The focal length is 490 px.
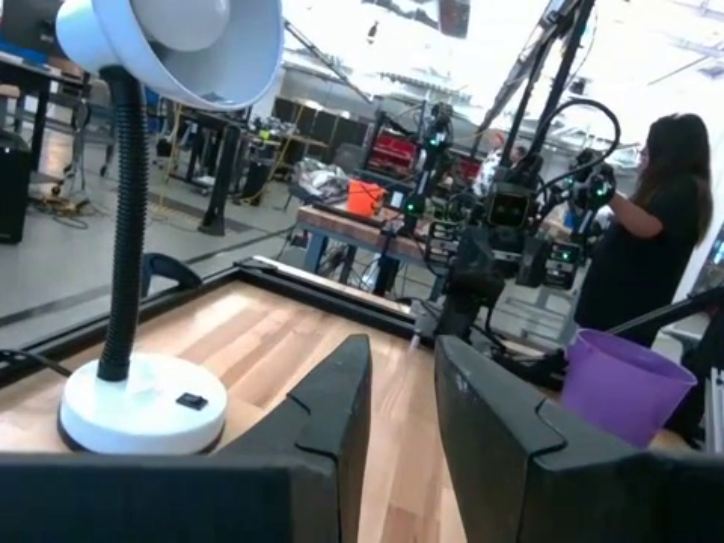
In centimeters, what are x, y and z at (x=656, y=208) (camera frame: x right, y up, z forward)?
(102.8, 21.8, 169.1)

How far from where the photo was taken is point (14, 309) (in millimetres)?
2295

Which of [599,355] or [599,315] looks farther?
[599,315]

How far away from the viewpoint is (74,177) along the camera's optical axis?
451.5 cm

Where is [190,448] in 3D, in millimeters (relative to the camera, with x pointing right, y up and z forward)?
(-130, -134, 368)

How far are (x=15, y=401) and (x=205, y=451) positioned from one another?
153 millimetres

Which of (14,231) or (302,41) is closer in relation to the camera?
(14,231)

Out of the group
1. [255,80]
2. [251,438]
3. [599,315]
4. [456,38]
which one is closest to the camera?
[251,438]

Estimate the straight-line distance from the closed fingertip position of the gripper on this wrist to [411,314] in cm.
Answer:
76.0

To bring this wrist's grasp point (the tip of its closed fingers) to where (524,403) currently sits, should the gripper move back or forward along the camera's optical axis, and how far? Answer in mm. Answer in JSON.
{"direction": "back", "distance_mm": 37}

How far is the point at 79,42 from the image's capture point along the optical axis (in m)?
0.33

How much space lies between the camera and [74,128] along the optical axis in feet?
15.00

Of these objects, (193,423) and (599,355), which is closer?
(193,423)

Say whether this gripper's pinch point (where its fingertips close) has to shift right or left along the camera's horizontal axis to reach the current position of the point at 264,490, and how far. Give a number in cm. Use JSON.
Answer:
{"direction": "left", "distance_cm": 1.7}

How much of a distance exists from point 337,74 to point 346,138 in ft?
2.14

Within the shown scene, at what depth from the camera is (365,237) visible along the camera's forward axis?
1.90 m

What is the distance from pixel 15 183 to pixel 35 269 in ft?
2.06

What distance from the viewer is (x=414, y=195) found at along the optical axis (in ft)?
7.00

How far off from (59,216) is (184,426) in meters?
4.15

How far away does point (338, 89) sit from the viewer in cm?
529.1

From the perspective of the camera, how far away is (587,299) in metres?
1.89

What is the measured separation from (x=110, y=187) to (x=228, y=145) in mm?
1354

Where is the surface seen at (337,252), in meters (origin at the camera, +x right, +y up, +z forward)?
(-0.134, 0.101, 2.636)

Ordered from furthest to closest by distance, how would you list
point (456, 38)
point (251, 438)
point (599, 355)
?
point (456, 38) > point (599, 355) > point (251, 438)

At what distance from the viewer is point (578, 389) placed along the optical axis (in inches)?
24.26

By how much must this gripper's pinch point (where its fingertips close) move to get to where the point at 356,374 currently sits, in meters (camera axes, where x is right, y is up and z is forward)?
(-0.011, 0.002, -0.027)

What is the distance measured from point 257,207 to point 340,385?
604.9cm
